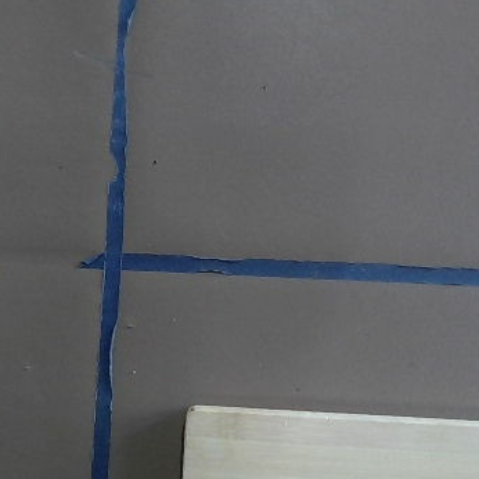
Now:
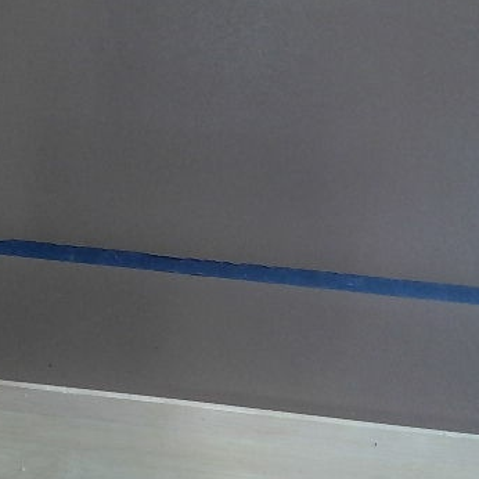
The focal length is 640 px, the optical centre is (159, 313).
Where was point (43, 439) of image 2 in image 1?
[306, 469]
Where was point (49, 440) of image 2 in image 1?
[312, 470]
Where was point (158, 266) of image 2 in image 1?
[410, 277]
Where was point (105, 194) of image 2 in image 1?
[348, 204]
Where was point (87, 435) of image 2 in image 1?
[354, 462]
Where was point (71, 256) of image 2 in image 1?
[314, 273]
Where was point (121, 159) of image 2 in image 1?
[362, 166]
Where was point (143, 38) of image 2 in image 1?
[378, 35]
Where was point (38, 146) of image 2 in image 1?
[270, 157]
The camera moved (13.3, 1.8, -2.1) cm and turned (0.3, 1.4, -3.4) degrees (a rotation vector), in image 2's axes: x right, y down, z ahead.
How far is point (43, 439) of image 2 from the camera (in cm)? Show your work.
Same point in image 1: (306, 469)
Lens distortion: small
Corrected for the turn = (306, 469) rotated by (-0.3, -1.4, 3.4) degrees = (280, 480)
Parallax in x = 280 - 43 = 237 px
Pixels from centre = 280 - 159 = 121 px
Depth = (focal length × move right - pixels from centre × move ahead) / parallax = (640 × 13.3 - 121 × (-2.1)) / 237 = (8512 - (-254.1)) / 237 = 8766.1 / 237 = 37.0 cm
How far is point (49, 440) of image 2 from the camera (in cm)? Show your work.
Same point in image 1: (312, 470)
Lens distortion: small
Corrected for the turn = (312, 470) rotated by (-0.3, -1.4, 3.4) degrees = (286, 481)
Parallax in x = 286 - 49 = 237 px
Pixels from centre = 286 - 159 = 127 px
Depth = (focal length × move right - pixels from centre × move ahead) / parallax = (640 × 13.3 - 127 × (-2.1)) / 237 = (8512 - (-266.7)) / 237 = 8778.7 / 237 = 37.0 cm
